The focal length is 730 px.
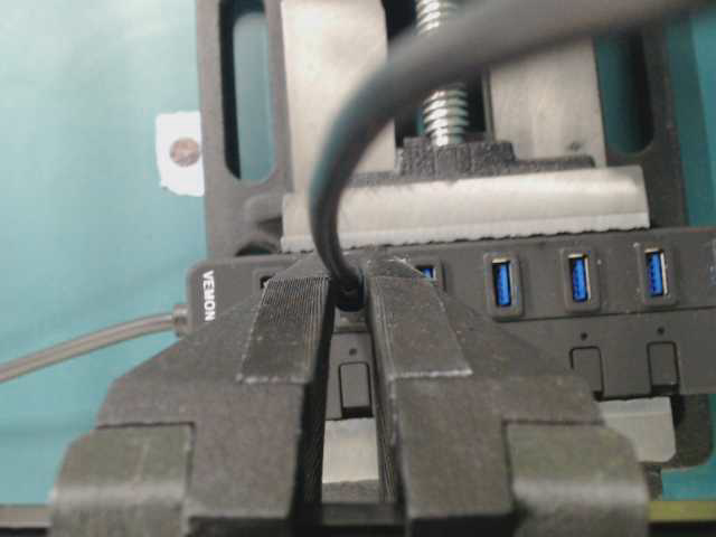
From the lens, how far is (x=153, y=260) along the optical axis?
0.836 feet

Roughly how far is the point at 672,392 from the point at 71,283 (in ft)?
0.65

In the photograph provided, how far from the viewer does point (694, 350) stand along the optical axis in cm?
19.4

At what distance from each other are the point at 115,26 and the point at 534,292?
17.8 centimetres

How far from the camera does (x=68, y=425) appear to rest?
0.25 meters

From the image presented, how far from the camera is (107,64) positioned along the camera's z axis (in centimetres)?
26.1

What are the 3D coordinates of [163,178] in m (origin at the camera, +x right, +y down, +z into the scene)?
(-0.067, -0.035, 0.257)

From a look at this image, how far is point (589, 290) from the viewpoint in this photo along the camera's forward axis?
19.5 centimetres

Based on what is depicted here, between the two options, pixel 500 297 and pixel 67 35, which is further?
pixel 67 35

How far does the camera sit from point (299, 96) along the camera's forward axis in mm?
229

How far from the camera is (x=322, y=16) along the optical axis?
0.23m

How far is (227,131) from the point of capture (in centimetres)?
25.2

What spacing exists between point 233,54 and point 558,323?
15.1 centimetres

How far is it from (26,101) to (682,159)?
0.769 ft

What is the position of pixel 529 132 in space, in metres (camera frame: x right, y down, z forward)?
(0.055, -0.045, 0.227)

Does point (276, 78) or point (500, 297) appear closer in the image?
point (500, 297)

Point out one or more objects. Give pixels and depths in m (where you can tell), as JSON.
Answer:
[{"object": "USB", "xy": [350, 295]}, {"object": "black vise", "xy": [446, 156], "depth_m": 0.208}, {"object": "fixed hub", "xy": [628, 326], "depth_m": 0.195}]
